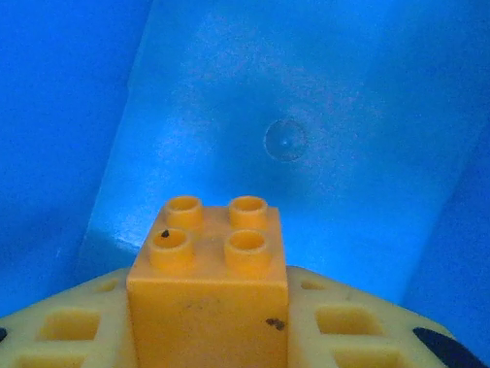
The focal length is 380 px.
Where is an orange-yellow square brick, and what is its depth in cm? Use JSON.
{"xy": [207, 282], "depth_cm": 7.0}
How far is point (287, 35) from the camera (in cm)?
14.0
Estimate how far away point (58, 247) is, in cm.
13.6
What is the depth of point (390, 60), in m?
0.14
